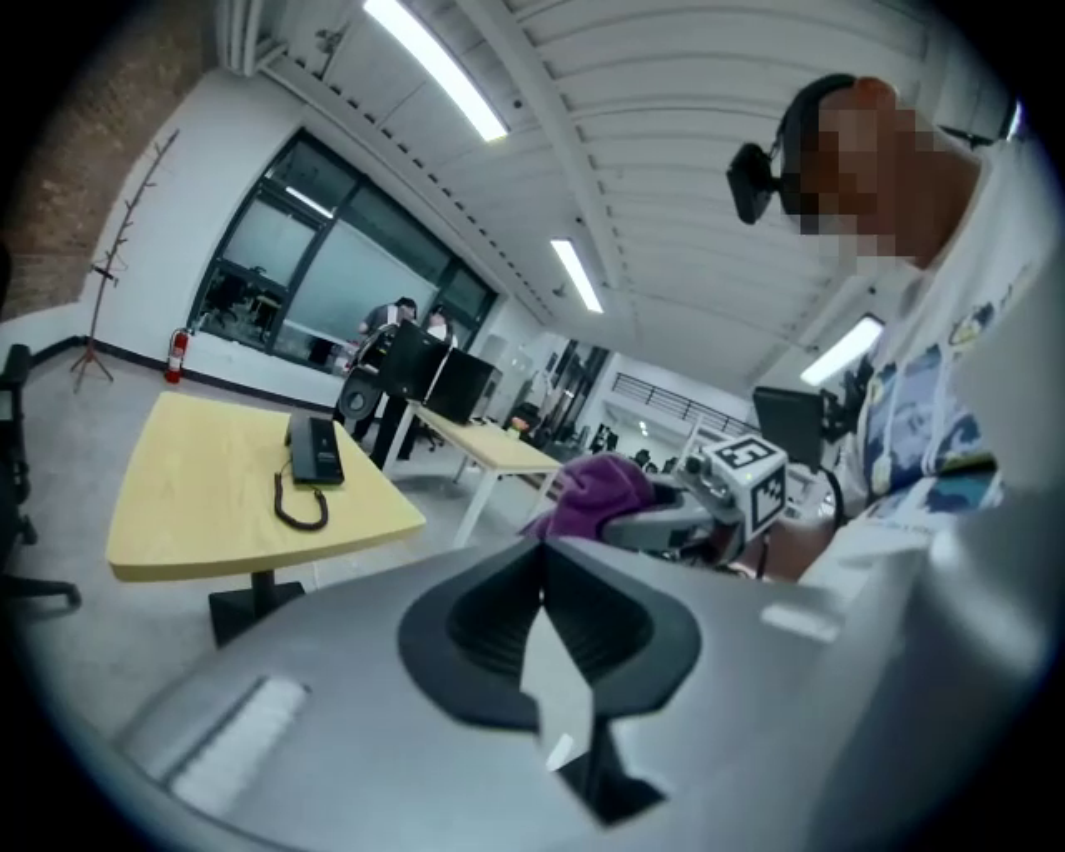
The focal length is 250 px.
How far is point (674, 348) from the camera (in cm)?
319.1
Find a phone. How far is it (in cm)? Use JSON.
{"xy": [312, 451], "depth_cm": 43.8}
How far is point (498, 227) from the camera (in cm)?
247.0
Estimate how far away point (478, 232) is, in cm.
270.4
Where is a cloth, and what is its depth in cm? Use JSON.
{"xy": [603, 490], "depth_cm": 19.3}
